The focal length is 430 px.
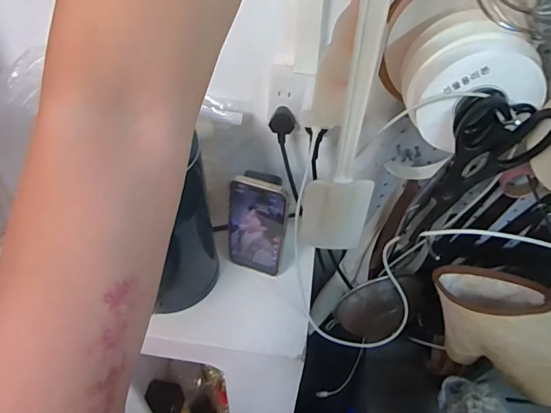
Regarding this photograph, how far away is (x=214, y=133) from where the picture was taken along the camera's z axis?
60.4 centimetres

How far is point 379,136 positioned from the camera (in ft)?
1.938

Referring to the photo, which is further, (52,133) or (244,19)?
(244,19)

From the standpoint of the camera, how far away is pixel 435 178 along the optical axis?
0.430m

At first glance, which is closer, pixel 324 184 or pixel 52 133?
pixel 52 133

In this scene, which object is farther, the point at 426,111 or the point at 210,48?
the point at 426,111

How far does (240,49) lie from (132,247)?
432 millimetres

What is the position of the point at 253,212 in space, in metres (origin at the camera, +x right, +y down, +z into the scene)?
(-0.029, 0.007, 0.567)

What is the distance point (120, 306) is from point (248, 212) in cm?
39.3

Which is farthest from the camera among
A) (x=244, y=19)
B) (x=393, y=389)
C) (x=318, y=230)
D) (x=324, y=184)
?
(x=393, y=389)

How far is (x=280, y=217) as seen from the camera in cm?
55.2

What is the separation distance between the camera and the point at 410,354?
79.3 centimetres

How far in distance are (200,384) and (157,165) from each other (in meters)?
0.995

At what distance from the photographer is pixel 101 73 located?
17.0 centimetres

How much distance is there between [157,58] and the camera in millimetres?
177

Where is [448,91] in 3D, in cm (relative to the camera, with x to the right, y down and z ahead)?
(14.7, -9.7, 36.6)

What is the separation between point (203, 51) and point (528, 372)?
1.859ft

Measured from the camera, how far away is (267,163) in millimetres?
671

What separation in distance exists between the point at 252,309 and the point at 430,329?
28.1 centimetres

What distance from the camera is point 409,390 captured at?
0.773 metres

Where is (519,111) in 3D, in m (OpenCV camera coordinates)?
(0.206, -0.080, 0.366)

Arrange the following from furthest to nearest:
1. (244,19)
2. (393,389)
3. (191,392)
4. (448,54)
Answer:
1. (191,392)
2. (393,389)
3. (244,19)
4. (448,54)

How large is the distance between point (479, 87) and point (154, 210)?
29.7 cm
